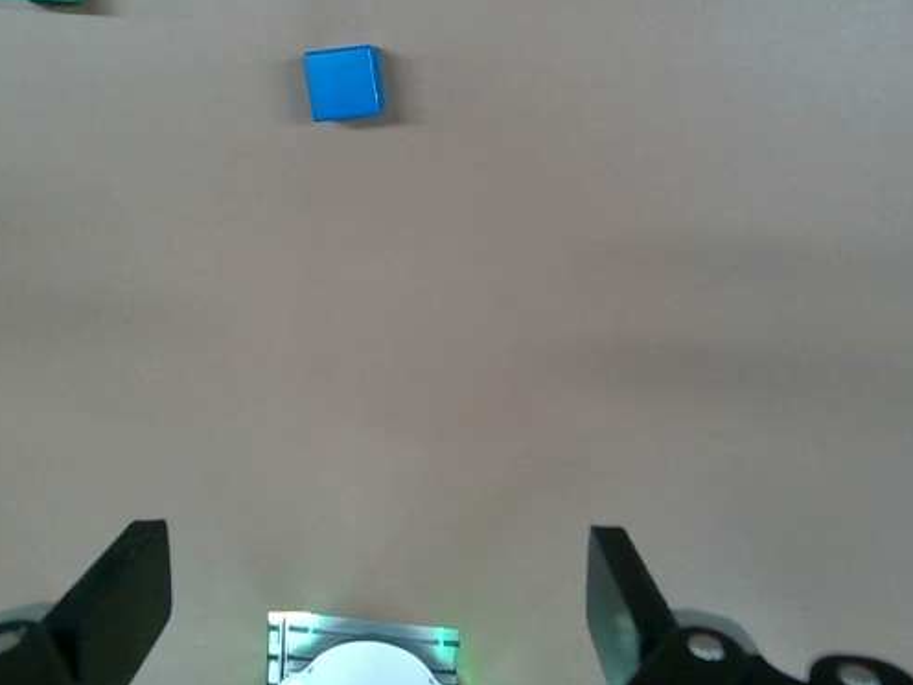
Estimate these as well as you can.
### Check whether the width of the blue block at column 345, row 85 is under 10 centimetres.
Yep.

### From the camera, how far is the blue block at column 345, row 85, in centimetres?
51.7 centimetres.

